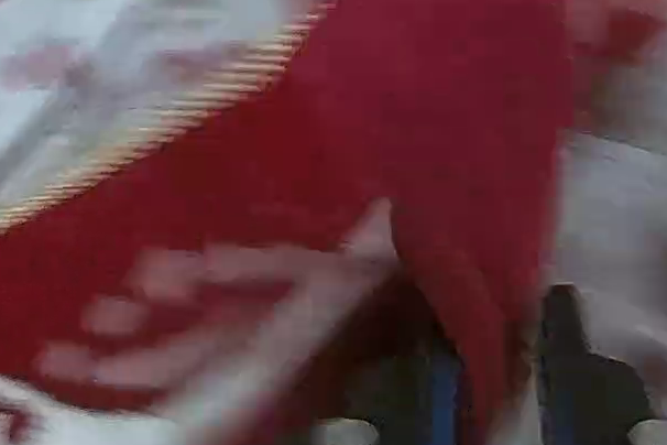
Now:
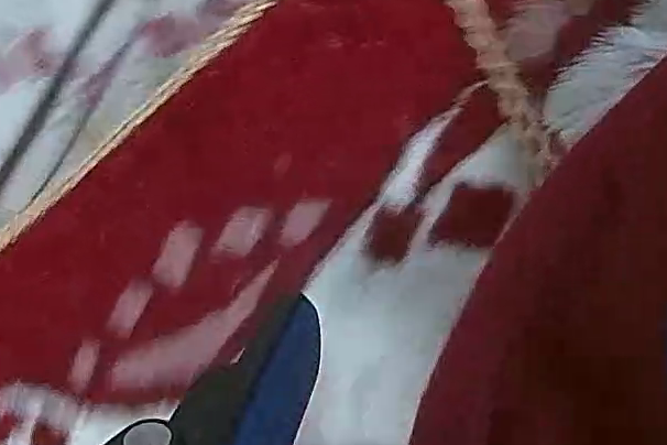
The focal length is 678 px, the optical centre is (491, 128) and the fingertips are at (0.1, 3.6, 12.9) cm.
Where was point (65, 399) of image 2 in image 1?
[35, 388]
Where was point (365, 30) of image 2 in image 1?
[362, 98]
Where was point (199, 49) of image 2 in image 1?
[213, 87]
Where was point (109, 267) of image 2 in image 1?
[94, 274]
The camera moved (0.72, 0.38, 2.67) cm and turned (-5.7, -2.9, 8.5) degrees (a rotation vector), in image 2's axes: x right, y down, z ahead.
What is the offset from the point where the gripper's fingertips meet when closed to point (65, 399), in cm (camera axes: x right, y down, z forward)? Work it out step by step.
Same point in image 1: (35, 388)
Lens distortion: large, but it has little effect on this depth
Corrected for the turn = (35, 388) rotated by (5.7, 2.9, -8.5) degrees = (133, 364)
Parallax in x = 133 - 65 = 68 px
Pixels from centre = 133 - 491 = -358 px
Depth = (focal length * move right - pixels from centre * move ahead) / parallax = (678 * 0.72 - (-358) * 2.67) / 68 = (488.16 - (-955.86)) / 68 = 1444.02 / 68 = 21.2 cm
Right of the camera: about -16.7 cm
Down from the camera: about 10.6 cm
Offset = (right, down, depth) - fingertips = (-16.7, 10.6, 21.2) - (0.1, 3.6, 12.9) = (-16.8, 7.0, 8.3) cm
If I closed now, would that point be between the fingertips? no
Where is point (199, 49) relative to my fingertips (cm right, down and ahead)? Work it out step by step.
Same point in image 1: (213, 87)
Lens distortion: large, but it has little effect on this depth
Corrected for the turn = (213, 87) rotated by (5.7, 2.9, -8.5) degrees = (242, 59)
Parallax in x = 242 - 199 = 43 px
Pixels from centre = 242 - 491 = -249 px
Depth = (focal length * move right - pixels from centre * move ahead) / parallax = (678 * 0.72 - (-249) * 2.67) / 43 = (488.16 - (-664.83)) / 43 = 1152.99 / 43 = 26.8 cm
Right of the camera: about -12.4 cm
Down from the camera: about -3.4 cm
Offset = (right, down, depth) - fingertips = (-12.4, -3.4, 26.8) - (0.1, 3.6, 12.9) = (-12.5, -7.0, 13.9) cm
If I closed now, would that point be between the fingertips? no
